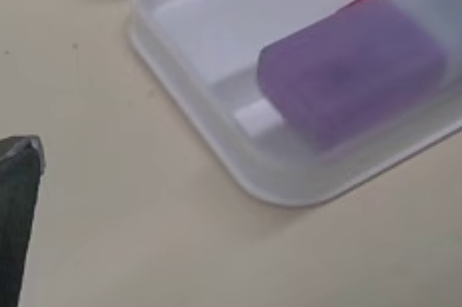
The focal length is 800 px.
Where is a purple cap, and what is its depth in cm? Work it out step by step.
Position in the image: (362, 65)
Endpoints: (277, 108), (424, 34)
Span in pixels = √((424 - 277)² + (108 - 34)²) = 165 px
Actual span ≈ 4.1 cm
Depth = focal length · actual span / span in pixels = 800 · 4.1 / 165 = 19.9 cm
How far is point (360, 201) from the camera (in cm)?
20.7
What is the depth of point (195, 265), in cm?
19.2
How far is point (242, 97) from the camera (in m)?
0.226
